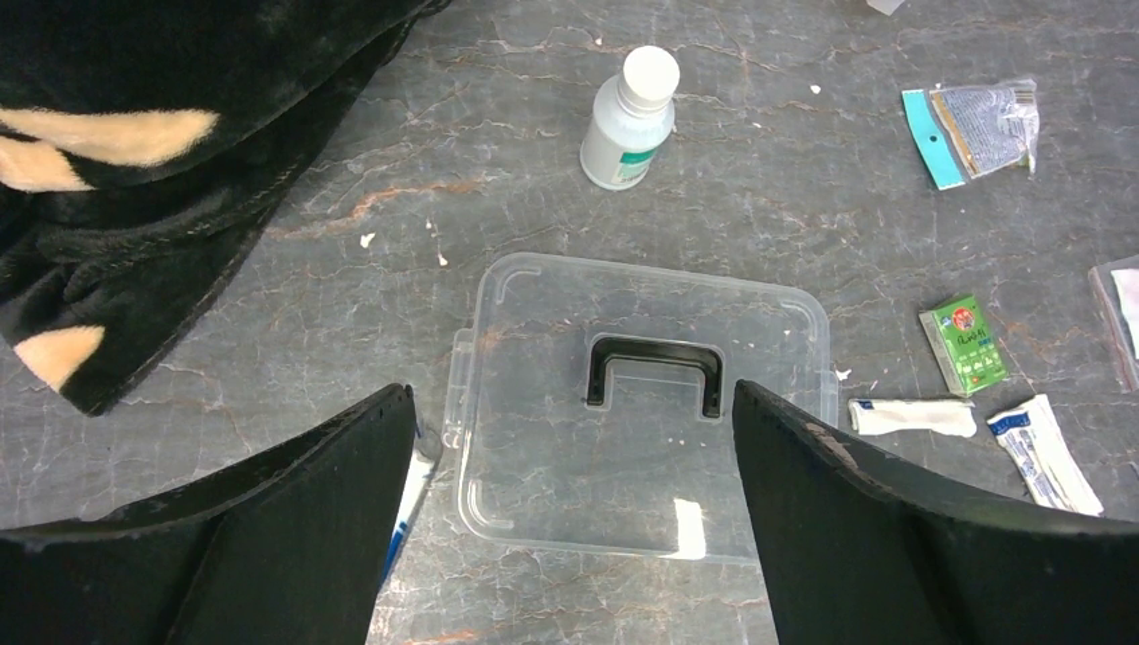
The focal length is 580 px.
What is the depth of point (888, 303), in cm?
39.1
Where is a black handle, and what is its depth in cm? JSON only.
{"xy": [657, 350], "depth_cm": 33.9}
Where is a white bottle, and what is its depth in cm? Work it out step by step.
Position in the image: (629, 120)
Edges: (593, 107), (673, 129)
Apparent size = √((673 − 593)² + (129 − 107)²) = 83 px
Actual size ≈ 4.6 cm
Depth = focal length × actual size / apparent size = 580 × 4.6 / 83 = 32.1 cm
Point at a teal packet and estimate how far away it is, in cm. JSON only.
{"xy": [973, 128], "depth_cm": 40.7}
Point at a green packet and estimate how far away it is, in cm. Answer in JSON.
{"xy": [963, 340], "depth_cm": 37.2}
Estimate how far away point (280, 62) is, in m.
0.26
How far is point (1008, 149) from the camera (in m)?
0.40
